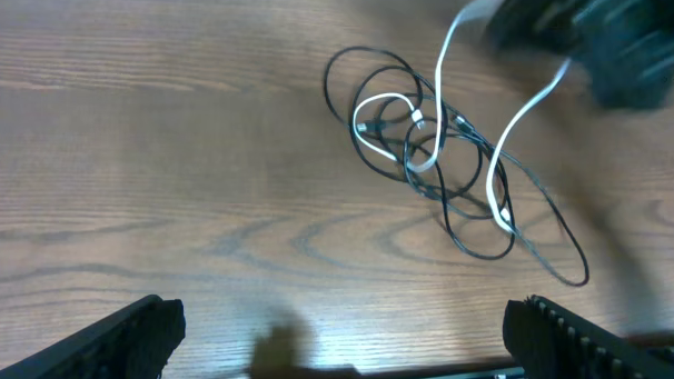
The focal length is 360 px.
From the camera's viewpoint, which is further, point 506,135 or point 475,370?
point 506,135

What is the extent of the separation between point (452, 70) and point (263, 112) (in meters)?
0.298

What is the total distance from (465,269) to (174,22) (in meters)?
0.539

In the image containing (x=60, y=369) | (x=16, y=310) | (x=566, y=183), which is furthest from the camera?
(x=566, y=183)

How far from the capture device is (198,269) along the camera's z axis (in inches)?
17.57

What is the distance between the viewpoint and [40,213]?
0.442 metres

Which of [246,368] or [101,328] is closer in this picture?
[101,328]

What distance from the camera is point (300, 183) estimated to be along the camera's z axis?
0.486 m

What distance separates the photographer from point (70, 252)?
43.5 cm

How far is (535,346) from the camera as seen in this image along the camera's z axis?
0.262 ft

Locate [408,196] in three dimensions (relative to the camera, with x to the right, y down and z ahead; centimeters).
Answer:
(10.0, 0.9, 50.0)

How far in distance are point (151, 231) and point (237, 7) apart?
0.347 metres

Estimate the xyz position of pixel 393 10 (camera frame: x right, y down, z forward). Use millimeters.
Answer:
(90, -286, 574)

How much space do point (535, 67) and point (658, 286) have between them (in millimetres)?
377

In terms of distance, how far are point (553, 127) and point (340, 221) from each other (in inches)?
14.57

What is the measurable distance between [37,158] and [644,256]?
0.845m

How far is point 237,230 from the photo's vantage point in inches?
18.21

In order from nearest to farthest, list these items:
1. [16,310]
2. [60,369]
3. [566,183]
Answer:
[60,369]
[16,310]
[566,183]

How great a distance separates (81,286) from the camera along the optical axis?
0.428 meters

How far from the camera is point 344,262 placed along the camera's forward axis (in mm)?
468

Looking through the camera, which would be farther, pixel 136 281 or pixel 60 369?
pixel 136 281

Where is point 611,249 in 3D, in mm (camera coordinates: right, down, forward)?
(403, 88, 515)

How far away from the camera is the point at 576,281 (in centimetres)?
49.7
